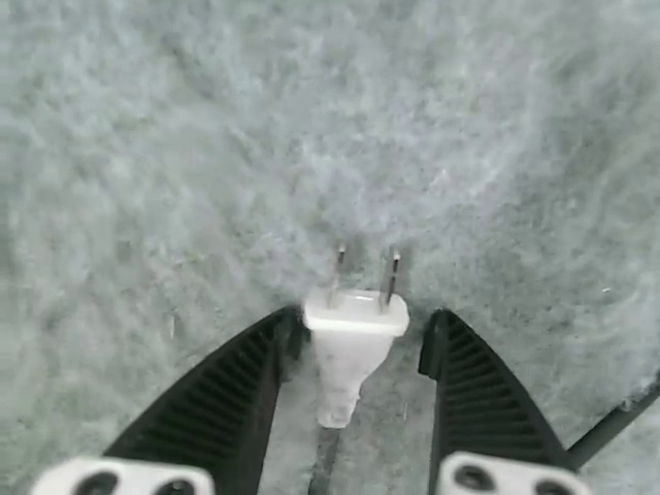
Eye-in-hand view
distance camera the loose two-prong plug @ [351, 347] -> Approximately 11.9cm.
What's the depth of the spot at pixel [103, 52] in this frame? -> Approximately 9.4cm.
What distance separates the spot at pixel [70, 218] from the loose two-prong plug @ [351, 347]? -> Approximately 7.3cm.
